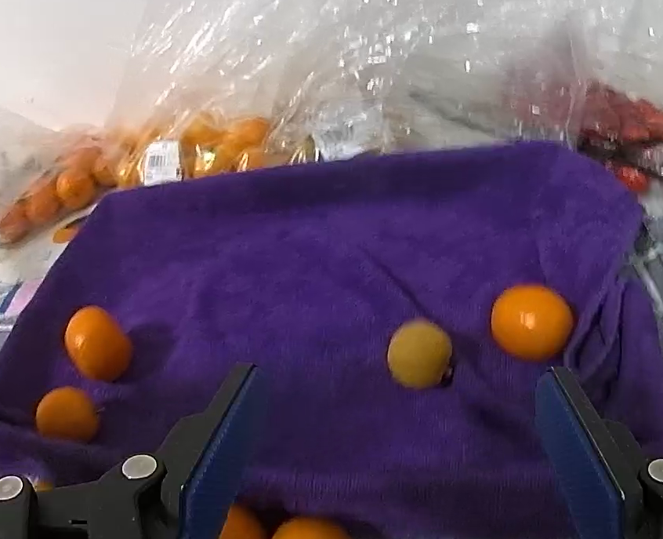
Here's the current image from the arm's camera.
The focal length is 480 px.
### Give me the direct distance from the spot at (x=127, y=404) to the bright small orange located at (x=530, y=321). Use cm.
20.0 cm

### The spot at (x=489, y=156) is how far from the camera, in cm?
27.2 cm

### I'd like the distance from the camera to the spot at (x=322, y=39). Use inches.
12.5 in

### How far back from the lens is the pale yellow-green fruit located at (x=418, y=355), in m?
0.191 m

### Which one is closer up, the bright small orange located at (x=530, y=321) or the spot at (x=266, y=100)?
The bright small orange located at (x=530, y=321)

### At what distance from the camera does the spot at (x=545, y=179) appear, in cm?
25.7 cm

